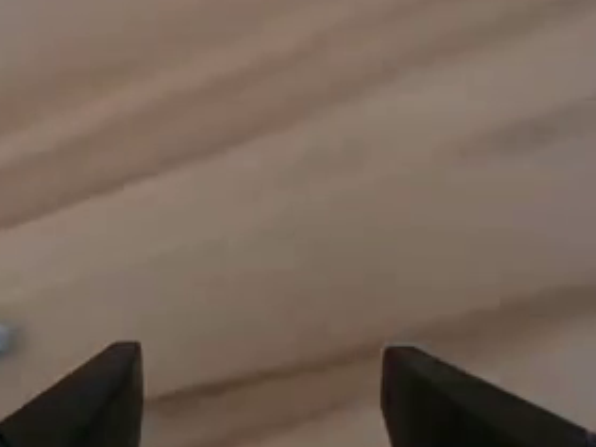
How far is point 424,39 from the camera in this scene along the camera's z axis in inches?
7.14

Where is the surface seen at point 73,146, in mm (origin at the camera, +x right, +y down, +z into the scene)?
(-60, -21, 180)

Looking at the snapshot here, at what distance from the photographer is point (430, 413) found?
9.1 centimetres

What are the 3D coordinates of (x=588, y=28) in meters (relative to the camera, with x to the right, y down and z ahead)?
(0.069, -0.047, 0.181)

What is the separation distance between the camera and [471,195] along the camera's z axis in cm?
17.6

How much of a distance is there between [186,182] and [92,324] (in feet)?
0.145

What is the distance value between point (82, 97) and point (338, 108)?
0.068 meters

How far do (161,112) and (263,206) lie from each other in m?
0.037

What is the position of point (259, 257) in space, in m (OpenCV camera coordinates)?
(-0.010, 0.009, 0.176)

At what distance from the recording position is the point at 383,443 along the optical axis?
0.170 m

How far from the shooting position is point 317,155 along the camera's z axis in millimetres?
178

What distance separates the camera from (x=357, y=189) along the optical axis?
0.581ft

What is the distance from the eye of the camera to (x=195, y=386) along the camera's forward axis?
0.172 metres

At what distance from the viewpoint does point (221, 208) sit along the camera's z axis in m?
0.177

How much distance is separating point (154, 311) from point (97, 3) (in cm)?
8.5

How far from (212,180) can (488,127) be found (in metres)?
0.069

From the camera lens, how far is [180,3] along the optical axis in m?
0.184

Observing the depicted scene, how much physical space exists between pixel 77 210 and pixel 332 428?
86mm
